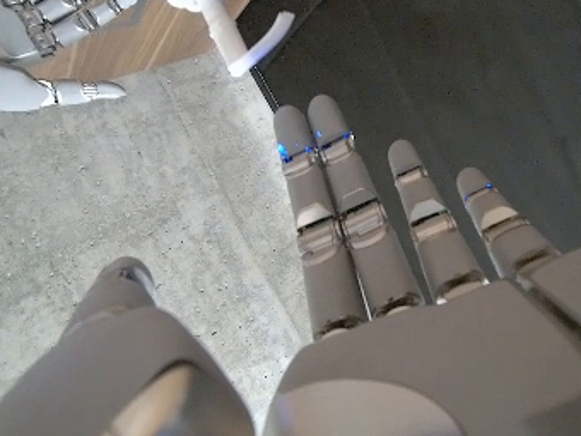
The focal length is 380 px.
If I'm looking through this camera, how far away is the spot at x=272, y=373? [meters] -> 1.052
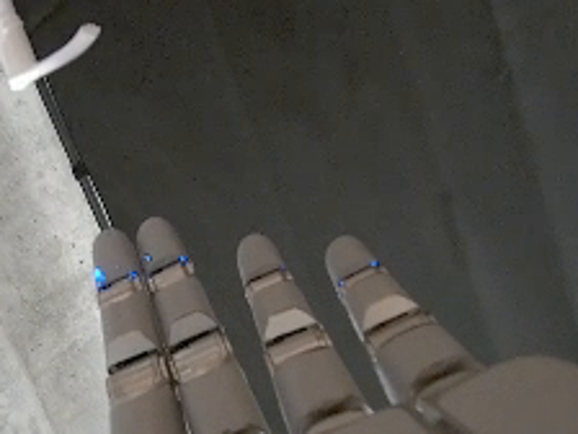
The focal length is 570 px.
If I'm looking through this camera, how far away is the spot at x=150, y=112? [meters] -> 0.850
